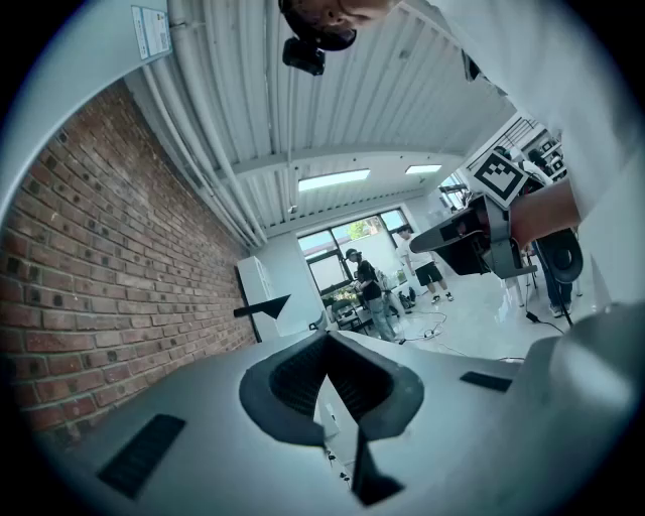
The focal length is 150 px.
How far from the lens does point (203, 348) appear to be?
28.46 inches

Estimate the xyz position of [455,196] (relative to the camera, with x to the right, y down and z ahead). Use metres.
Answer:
(4.655, -2.128, 4.260)

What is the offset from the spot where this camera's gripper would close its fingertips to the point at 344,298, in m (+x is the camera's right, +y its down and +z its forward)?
(0.450, 0.963, 3.365)

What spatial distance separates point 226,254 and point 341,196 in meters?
2.718

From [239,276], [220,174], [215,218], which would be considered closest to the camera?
[220,174]

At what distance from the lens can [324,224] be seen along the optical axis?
3.806 meters

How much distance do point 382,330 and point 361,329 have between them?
39.48 inches

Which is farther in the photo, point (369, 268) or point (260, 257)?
point (260, 257)

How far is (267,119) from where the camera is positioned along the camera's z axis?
1.236 metres

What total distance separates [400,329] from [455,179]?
5481mm

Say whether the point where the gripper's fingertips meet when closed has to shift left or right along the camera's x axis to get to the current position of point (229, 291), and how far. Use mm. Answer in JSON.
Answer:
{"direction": "left", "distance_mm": 1060}

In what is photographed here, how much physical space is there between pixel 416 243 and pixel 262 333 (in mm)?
2061

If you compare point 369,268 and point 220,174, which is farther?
point 369,268

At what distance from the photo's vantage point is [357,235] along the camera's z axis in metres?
4.141

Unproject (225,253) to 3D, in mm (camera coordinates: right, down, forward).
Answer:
(-1269, -26, 1750)

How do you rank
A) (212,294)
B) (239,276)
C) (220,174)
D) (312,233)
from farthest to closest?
(312,233) > (239,276) > (220,174) > (212,294)

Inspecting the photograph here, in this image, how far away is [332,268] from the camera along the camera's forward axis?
12.434 ft

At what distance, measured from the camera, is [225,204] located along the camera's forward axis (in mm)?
1745

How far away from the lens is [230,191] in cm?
191.8

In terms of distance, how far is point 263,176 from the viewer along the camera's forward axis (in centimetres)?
199.5

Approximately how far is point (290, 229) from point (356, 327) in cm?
263.6

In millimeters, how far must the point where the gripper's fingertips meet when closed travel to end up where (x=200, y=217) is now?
1777

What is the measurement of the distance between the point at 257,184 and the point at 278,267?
1767mm

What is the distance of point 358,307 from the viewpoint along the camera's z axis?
322.3 cm

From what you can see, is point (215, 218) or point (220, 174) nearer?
point (220, 174)

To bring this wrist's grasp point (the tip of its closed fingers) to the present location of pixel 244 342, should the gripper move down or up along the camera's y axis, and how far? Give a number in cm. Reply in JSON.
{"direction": "down", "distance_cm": 85.4}

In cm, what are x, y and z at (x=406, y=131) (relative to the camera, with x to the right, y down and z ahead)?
(141.0, -213.7, 200.3)
